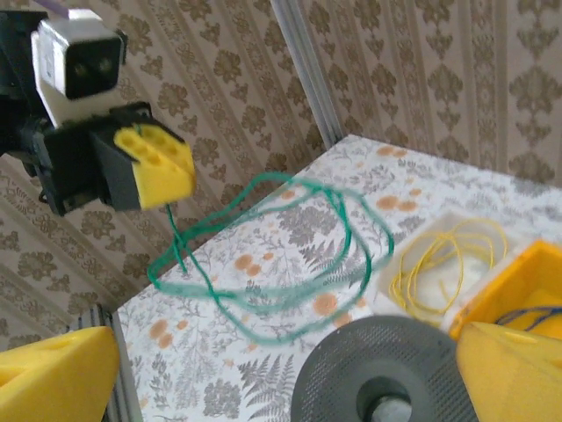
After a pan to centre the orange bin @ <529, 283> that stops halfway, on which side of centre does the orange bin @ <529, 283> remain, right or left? right
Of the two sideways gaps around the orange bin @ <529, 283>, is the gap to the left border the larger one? yes
